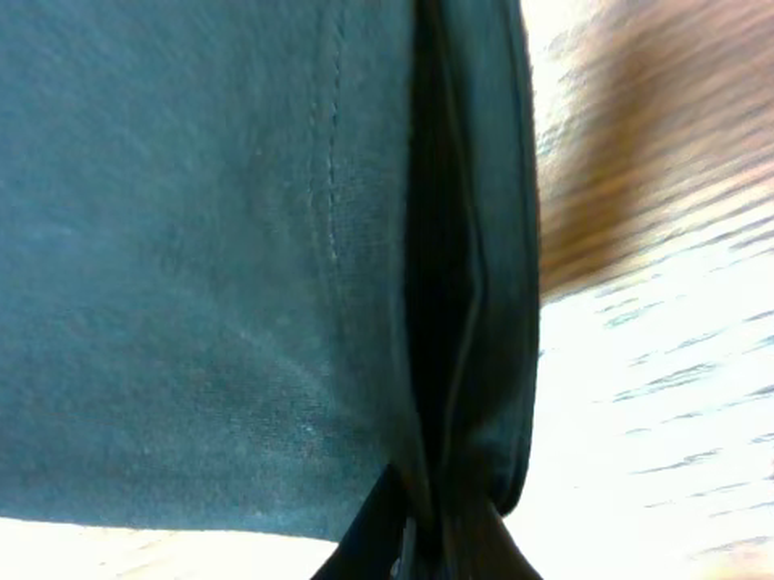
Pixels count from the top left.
Quick one: lateral offset from the jaws to the black garment @ x=229, y=297? Tell me briefly.
Something like 4.3 centimeters to the left.

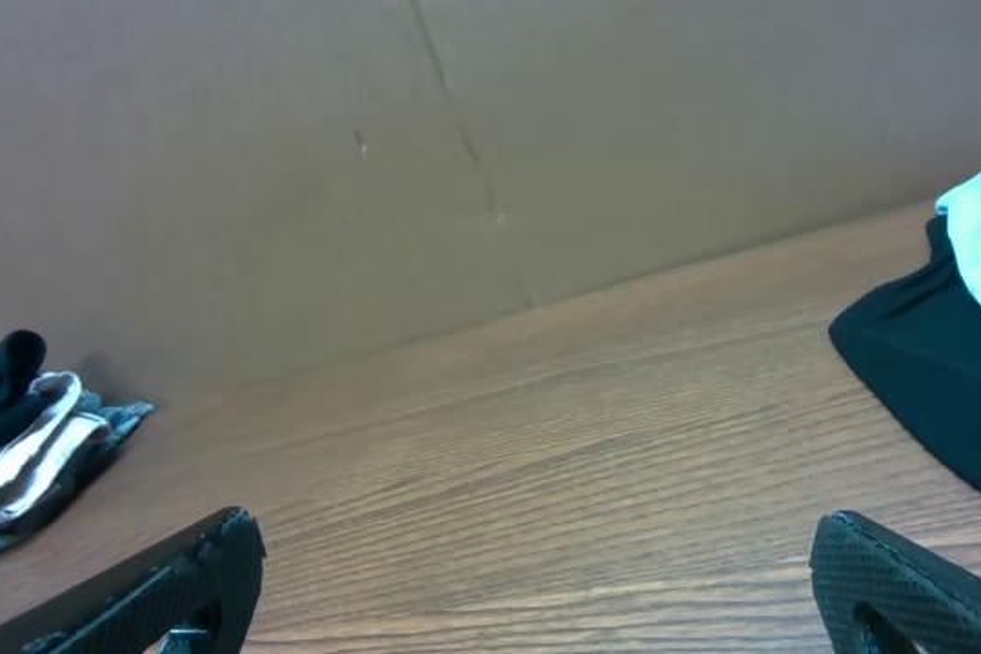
Quick one: lateral offset from the jaws to the black garment @ x=923, y=344? Tell me briefly.
Something like 24.1 centimeters to the right.

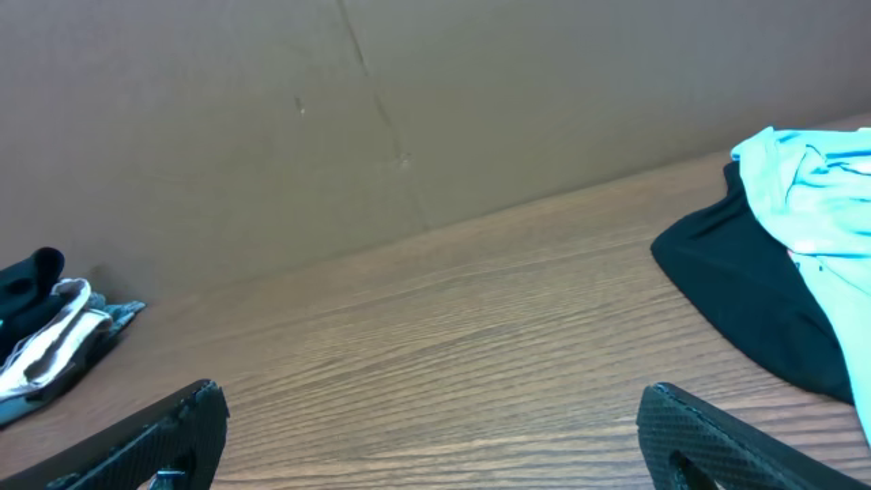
Quick one: lateral offset from the jaws to the black garment @ x=727, y=264? Tell me briefly.
Something like 23.9 centimeters to the right.

